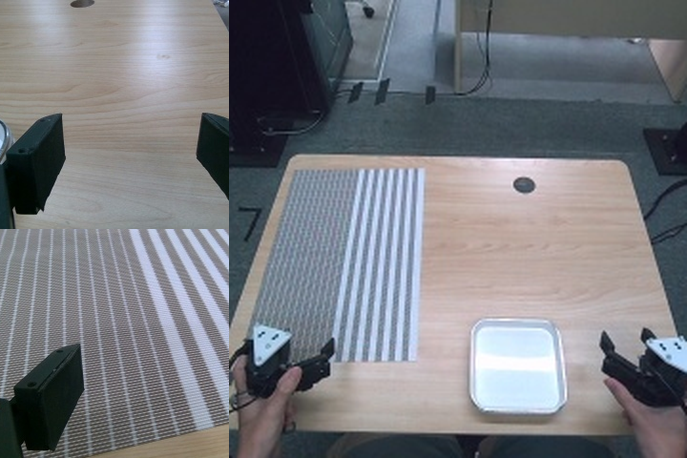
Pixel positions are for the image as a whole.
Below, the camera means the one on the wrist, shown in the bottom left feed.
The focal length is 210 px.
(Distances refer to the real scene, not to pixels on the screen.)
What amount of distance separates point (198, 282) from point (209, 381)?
0.104 m

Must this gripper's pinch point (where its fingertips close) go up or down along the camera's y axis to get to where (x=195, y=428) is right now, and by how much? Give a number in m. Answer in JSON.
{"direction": "down", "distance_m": 0.044}

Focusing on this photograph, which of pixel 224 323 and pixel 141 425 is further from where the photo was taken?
pixel 224 323

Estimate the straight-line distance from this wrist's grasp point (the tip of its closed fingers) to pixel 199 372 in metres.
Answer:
0.046

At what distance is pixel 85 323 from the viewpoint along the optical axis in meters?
0.169

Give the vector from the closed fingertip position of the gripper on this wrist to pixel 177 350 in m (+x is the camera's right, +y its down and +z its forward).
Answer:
(0.021, -0.002, 0.039)

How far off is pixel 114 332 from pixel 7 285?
109mm

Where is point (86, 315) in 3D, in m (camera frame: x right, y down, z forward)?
(-0.022, -0.023, 0.174)

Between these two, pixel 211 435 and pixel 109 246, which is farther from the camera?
pixel 109 246

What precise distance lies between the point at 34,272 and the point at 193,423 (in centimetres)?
18.9

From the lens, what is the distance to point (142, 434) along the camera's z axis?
0.392 feet

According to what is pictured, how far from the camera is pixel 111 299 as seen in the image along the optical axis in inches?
7.22

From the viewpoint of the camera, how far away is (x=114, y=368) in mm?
145

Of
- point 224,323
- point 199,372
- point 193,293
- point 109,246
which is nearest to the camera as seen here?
point 199,372

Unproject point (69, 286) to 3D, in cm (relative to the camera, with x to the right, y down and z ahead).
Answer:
(-4.0, -5.1, 19.4)

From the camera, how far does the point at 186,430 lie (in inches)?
4.66

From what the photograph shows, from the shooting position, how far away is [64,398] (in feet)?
0.271

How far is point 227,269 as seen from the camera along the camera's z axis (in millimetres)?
203

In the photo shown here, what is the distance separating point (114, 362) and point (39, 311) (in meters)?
0.078

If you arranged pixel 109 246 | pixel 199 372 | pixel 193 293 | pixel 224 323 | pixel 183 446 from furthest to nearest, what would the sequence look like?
pixel 109 246
pixel 193 293
pixel 224 323
pixel 199 372
pixel 183 446

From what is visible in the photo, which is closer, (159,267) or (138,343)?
(138,343)

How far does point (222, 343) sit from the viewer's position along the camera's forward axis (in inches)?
5.94

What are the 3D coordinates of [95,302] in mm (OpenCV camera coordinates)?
(-15, -35, 182)

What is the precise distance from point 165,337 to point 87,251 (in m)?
0.133

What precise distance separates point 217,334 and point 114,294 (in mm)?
94

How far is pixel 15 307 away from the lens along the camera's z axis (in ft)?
0.597

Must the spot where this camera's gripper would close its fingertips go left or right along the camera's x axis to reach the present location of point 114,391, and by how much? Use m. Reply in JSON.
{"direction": "left", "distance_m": 0.026}
